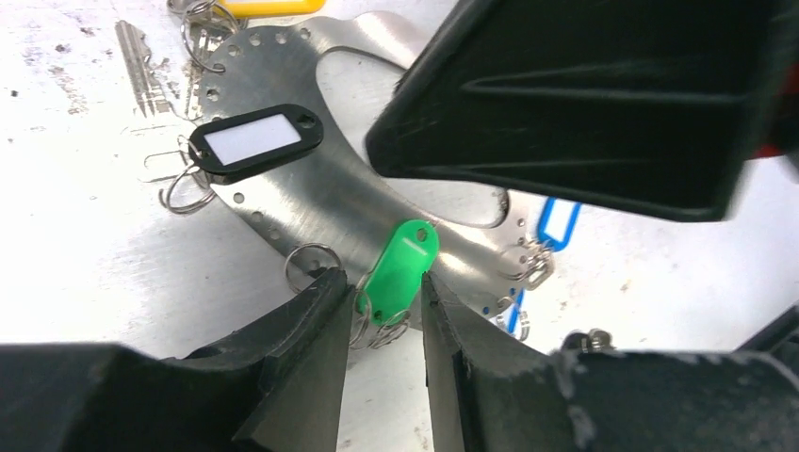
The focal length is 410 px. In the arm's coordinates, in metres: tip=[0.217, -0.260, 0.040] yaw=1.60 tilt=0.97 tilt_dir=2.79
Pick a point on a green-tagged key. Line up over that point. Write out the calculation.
Green-tagged key: pixel (392, 286)
Where the gripper would land: (352, 269)
Error right in the image ≈ 0.015 m
Error up in the image ≈ -0.007 m
Image right, in the arm's axes = (cos(yaw), sin(yaw)) = (cos(1.60), sin(1.60)) = (-0.029, 1.000)
Image up, in the arm's axes = (-sin(yaw), cos(yaw)) = (-1.000, -0.029)
Move = error right × image right + error up × image up = 0.015 × (-0.029, 1.000) + (-0.007) × (-1.000, -0.029) = (0.007, 0.015) m
Goal = tip + move = (0.217, -0.260) + (0.007, 0.015) = (0.224, -0.245) m
Length of the move = √(0.007² + 0.015²) = 0.017 m
Lined up before moving (within 0.02 m)? 0.017 < 0.02, so yes
